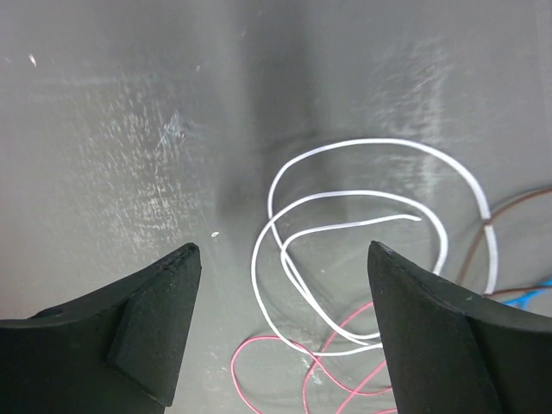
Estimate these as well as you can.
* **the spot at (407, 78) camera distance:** 139 mm
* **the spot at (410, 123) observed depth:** 147 mm
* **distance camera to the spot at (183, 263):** 124 mm
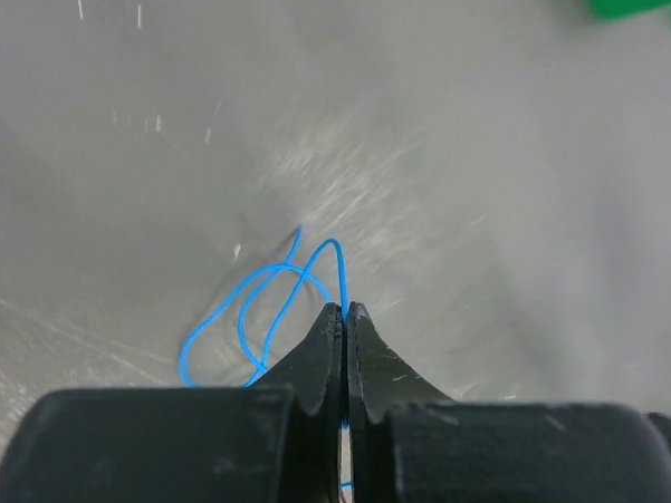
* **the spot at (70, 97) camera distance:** 179 mm
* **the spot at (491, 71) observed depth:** 246 mm
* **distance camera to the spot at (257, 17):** 198 mm
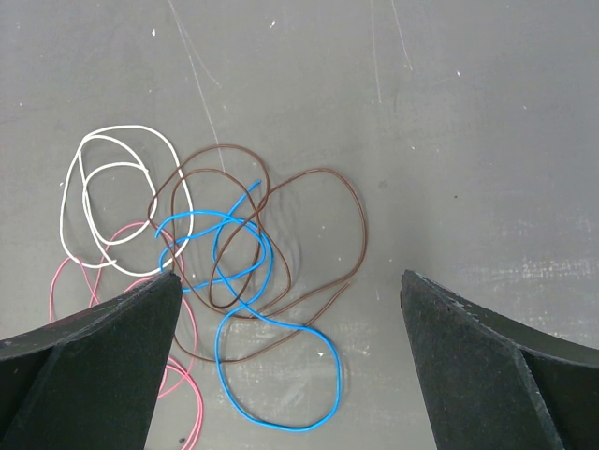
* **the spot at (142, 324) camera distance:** 112 mm
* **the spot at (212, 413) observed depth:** 264 mm
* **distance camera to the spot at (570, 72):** 205 mm
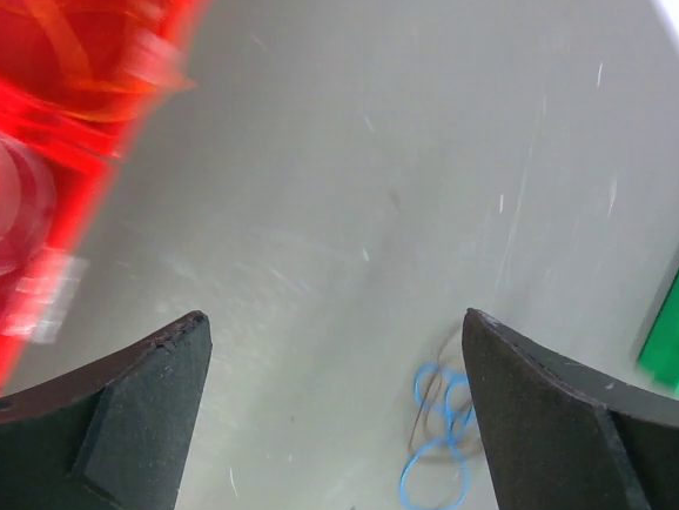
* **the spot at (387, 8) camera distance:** 359 mm
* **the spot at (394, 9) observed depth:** 362 mm
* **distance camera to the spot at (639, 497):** 62 mm
